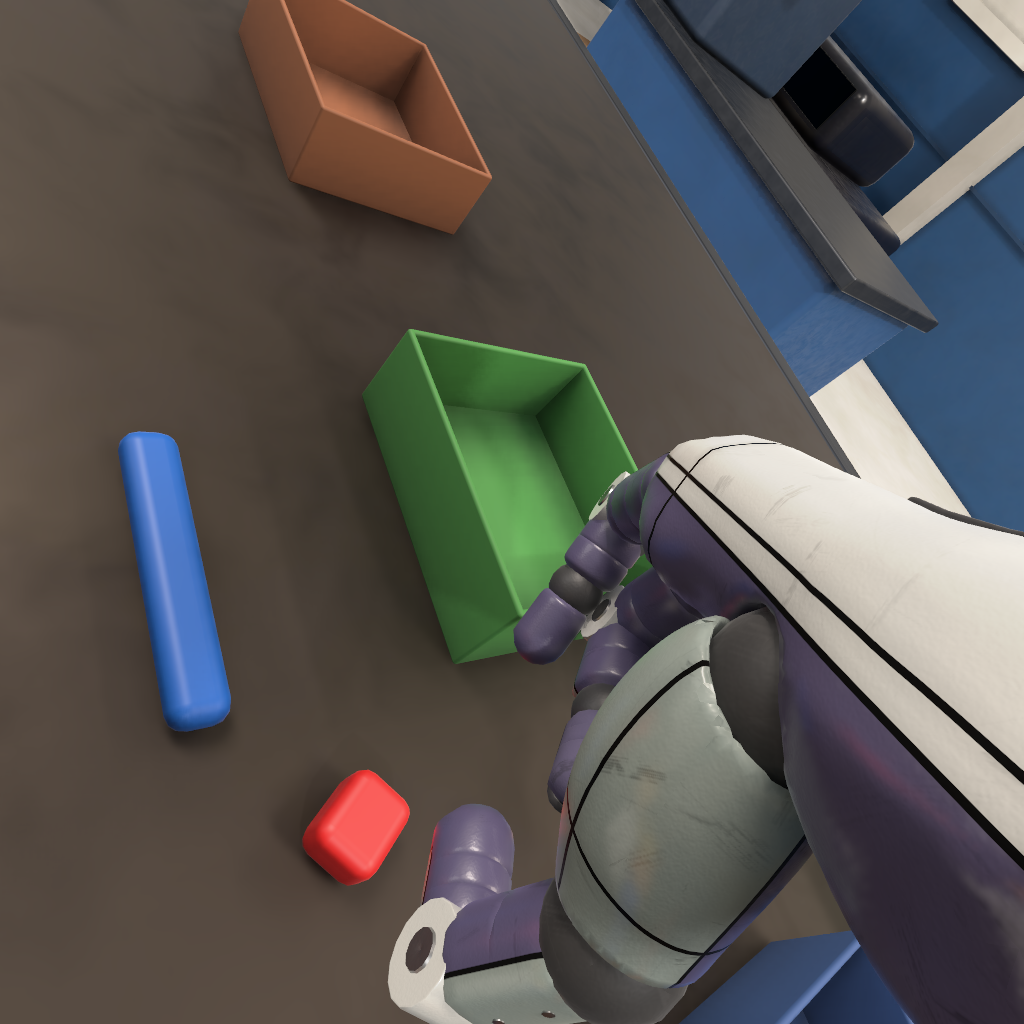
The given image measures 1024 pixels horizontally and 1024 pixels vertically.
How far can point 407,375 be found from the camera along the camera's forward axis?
0.938ft

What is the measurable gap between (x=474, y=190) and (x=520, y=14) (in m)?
0.548

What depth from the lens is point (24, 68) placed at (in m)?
0.296

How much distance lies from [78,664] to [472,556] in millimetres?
126

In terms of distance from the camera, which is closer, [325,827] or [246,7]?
[325,827]

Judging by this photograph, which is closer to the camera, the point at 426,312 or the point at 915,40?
the point at 426,312

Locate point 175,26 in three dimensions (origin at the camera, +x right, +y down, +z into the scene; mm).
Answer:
(-183, -265, 378)

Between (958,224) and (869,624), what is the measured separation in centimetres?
524.2

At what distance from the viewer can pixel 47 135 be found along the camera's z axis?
11.18 inches

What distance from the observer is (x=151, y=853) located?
0.586 ft

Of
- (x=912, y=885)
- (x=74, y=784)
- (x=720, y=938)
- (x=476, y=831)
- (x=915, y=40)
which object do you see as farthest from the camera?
(x=915, y=40)

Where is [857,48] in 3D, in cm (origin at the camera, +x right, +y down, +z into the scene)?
(230.6, -309.3, 463.6)

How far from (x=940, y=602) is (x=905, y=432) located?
16.054 feet

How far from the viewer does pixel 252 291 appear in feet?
1.008

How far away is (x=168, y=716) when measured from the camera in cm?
19.0

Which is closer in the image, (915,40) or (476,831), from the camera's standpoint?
(476,831)

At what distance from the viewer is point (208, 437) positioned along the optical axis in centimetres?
25.4

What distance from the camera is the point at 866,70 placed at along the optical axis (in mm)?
4595

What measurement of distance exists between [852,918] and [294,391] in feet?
0.894

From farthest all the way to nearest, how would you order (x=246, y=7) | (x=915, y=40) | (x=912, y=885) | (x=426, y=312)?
1. (x=915, y=40)
2. (x=246, y=7)
3. (x=426, y=312)
4. (x=912, y=885)

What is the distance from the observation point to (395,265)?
384 mm

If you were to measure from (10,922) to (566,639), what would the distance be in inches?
5.56

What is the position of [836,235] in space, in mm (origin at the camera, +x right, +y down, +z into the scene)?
(1128, -961, 2413)
